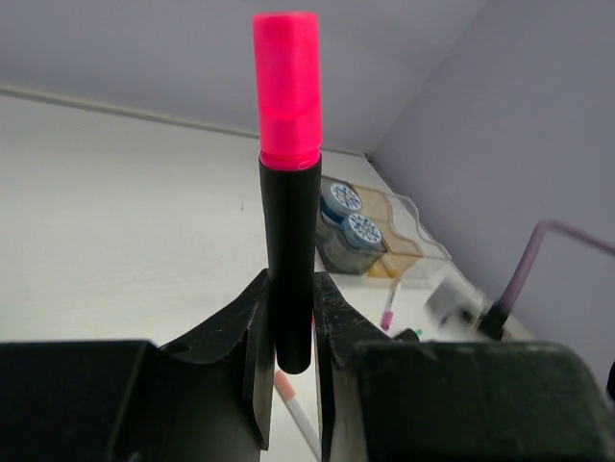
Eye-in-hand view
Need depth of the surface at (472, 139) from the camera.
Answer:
0.819 m
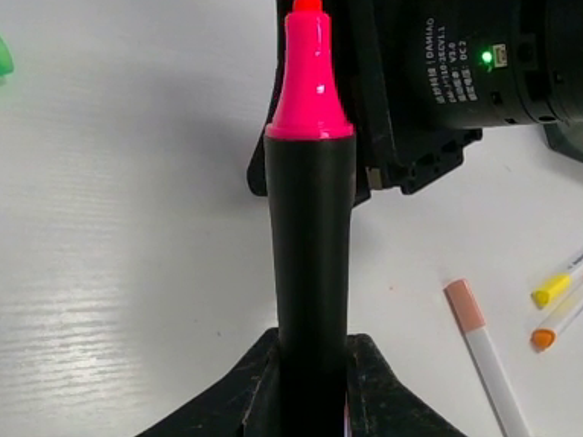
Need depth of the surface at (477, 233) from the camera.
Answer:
0.378 m
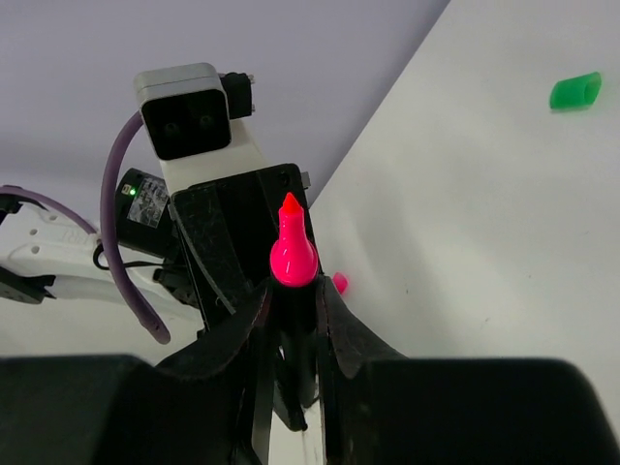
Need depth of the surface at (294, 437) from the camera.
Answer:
0.497 m
